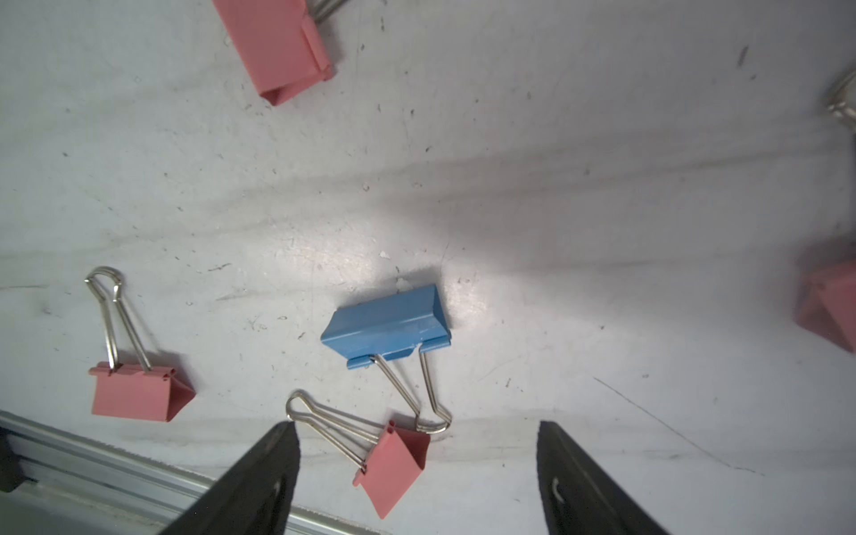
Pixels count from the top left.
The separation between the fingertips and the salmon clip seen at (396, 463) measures 0.079m.
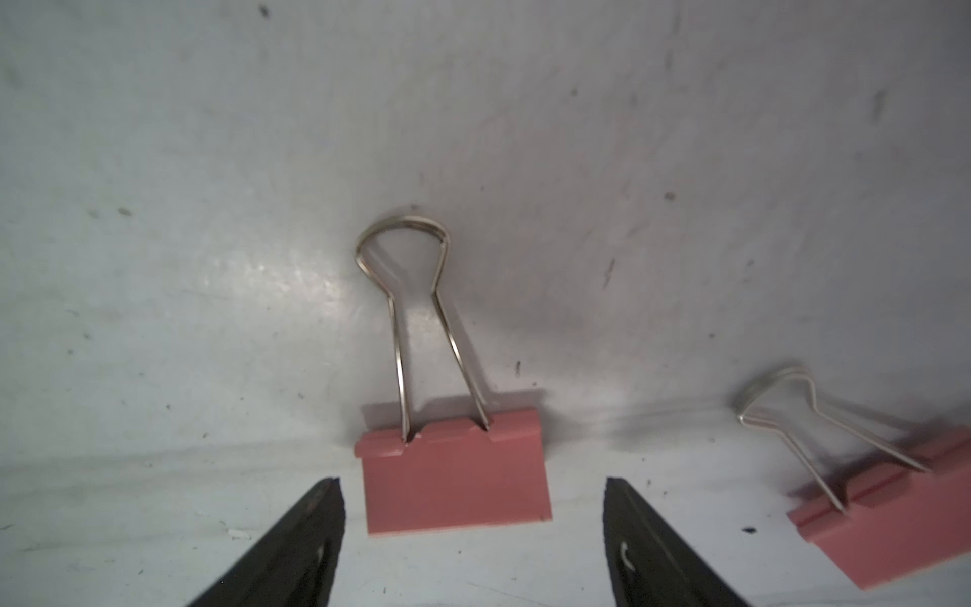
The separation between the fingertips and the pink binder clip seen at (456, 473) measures 0.009m.
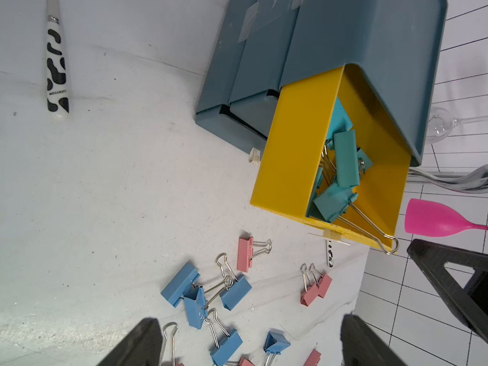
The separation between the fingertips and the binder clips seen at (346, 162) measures 0.166m.
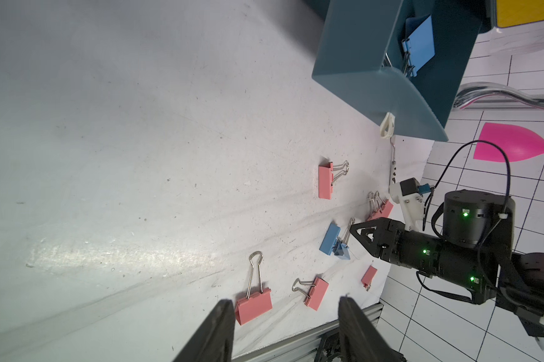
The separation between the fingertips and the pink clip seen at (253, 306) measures 0.211m.
